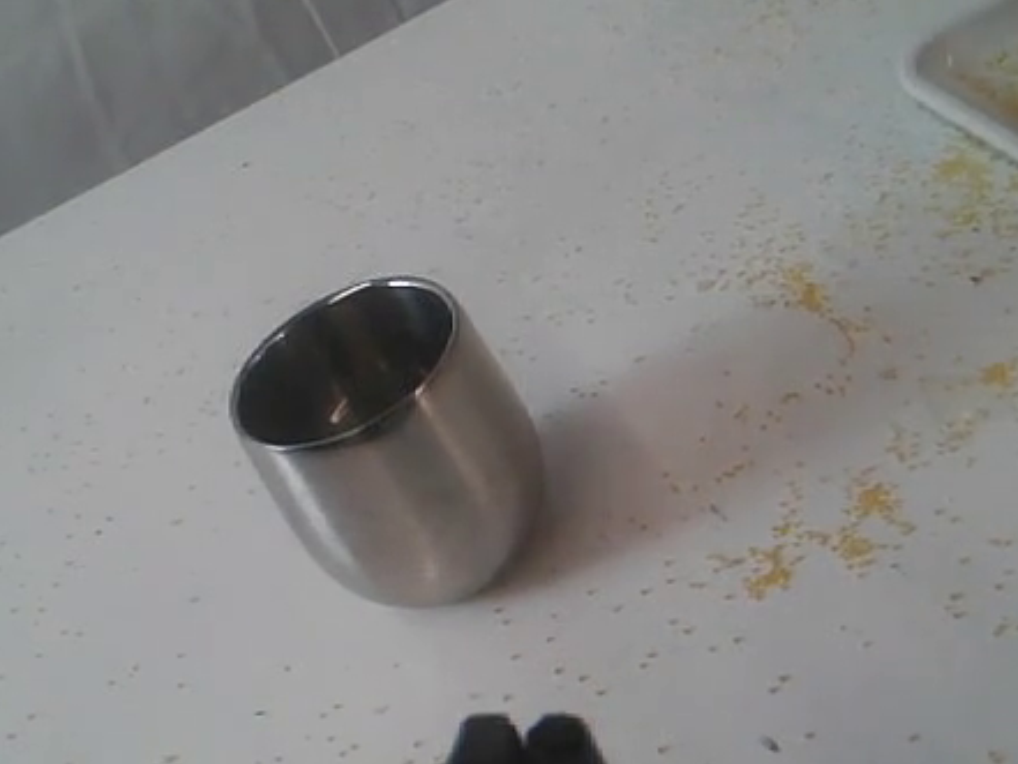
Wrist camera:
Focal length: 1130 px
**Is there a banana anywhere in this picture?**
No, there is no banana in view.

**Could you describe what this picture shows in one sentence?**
A shiny metal cup stands on a white surface scattered with tiny yellowish grains, with the corner of a pale tray at the upper right and dark gripper tips at the bottom edge.

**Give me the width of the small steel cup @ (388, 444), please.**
Roughly 2.8 inches.

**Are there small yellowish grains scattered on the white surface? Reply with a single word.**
Yes

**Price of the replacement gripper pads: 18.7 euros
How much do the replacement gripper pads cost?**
18.7 euros

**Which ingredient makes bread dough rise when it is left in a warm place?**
Yeast

